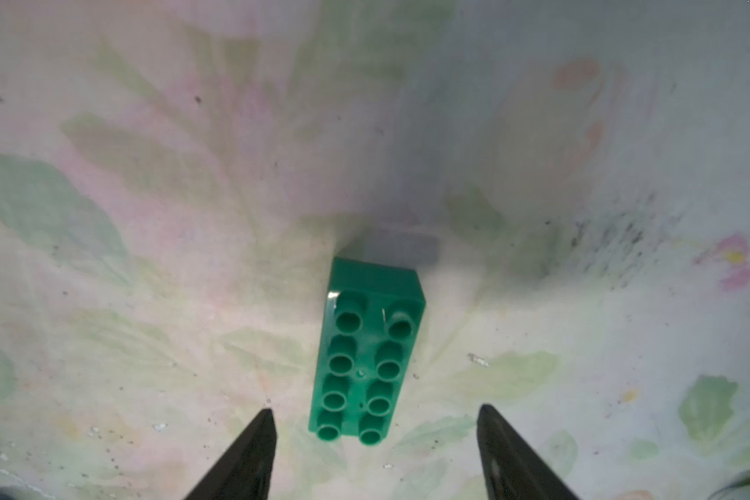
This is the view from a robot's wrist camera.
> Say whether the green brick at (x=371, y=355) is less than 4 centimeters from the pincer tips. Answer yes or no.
yes
